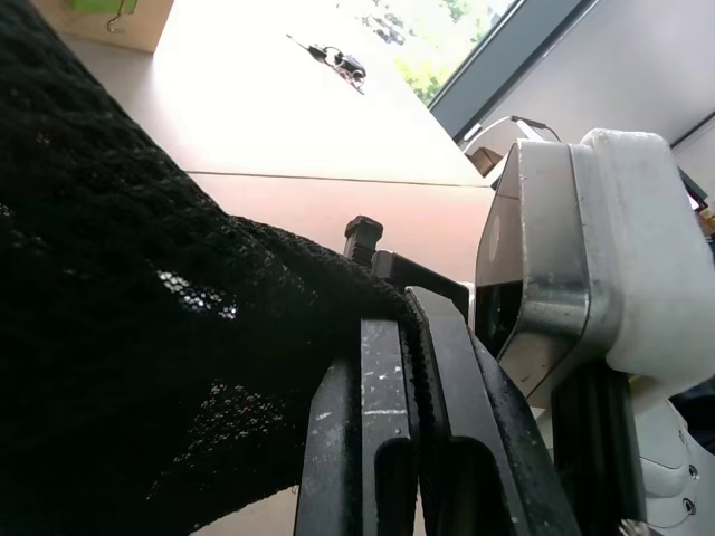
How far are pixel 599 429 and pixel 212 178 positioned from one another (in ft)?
0.836

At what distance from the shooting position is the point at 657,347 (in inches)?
3.09

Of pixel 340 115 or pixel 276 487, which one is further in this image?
pixel 340 115

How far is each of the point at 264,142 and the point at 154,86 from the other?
8.2 cm

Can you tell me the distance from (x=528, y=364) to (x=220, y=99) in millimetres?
318

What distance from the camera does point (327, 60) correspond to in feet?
1.716

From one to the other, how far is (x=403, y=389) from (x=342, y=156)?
358mm

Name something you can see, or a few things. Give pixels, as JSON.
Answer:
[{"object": "pouch", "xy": [123, 370]}]

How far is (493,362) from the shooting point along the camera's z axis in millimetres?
70

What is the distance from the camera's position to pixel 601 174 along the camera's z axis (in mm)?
95

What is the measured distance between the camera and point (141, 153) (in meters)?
0.072

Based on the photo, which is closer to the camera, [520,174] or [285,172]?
[520,174]

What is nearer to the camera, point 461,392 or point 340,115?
point 461,392

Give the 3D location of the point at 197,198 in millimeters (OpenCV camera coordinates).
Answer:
(-27, -13, 75)

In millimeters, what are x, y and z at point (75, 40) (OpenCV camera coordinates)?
(-176, -144, 270)

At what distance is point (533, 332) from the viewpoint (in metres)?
0.085

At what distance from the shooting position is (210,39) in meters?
0.381

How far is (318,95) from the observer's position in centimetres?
45.1
